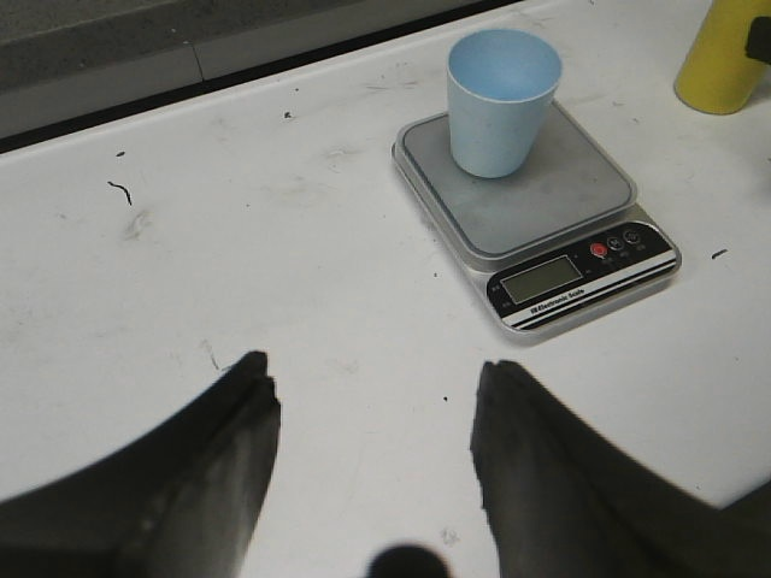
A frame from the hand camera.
[request] If the photo were rotated a quarter turn clockwise, would the cup end up nearer the top or bottom?
[reply] bottom
[request] Which way should the gripper drift, right or left, to bump into the cup?
[reply] right
